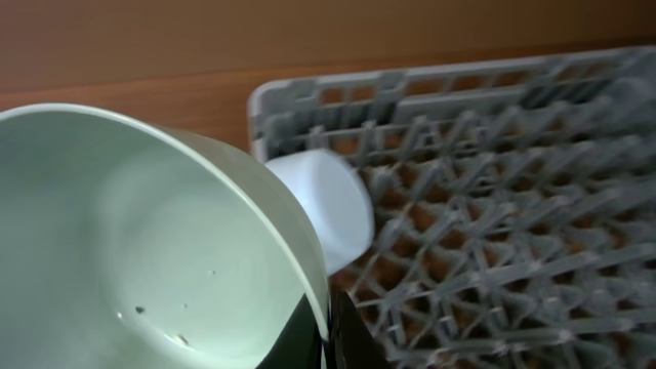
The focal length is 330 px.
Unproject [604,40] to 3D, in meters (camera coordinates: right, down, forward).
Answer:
(0.434, -0.222, 0.512)

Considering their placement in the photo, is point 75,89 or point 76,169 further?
point 75,89

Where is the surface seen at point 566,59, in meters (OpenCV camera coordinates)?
(0.265, -0.136, 0.362)

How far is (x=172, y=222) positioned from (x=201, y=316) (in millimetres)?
41

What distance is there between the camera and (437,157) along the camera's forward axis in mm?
405

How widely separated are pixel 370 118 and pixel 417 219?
0.129 metres

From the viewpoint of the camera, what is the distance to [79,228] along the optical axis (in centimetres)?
12.4

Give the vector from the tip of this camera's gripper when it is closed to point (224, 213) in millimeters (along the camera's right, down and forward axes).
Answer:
(-39, -23, 36)

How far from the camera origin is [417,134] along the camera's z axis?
0.397 meters

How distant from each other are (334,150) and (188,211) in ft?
0.917

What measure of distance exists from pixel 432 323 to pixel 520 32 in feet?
1.429

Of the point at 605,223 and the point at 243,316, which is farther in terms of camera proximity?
the point at 605,223

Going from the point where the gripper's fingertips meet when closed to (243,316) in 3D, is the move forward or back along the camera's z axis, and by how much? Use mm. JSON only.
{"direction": "forward", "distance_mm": 42}

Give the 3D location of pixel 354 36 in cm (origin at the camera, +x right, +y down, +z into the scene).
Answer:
(3.9, -19.9, 44.9)

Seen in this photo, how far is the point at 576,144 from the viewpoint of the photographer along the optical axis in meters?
0.405

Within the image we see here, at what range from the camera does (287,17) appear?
0.411 meters

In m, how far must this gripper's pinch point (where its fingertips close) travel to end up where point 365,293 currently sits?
0.254

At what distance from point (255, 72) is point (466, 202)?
330mm

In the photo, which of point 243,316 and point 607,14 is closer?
point 243,316

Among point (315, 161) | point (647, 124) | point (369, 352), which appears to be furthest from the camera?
point (647, 124)

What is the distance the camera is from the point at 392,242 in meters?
0.357

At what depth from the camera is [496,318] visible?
0.329m

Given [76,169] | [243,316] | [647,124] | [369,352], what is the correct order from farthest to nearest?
1. [647,124]
2. [243,316]
3. [76,169]
4. [369,352]

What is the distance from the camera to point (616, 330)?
0.318m

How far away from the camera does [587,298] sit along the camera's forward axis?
0.335 metres

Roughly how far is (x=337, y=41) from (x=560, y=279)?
38.9 centimetres

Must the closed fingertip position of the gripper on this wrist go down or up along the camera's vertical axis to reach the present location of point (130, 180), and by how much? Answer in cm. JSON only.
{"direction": "up", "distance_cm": 3.6}
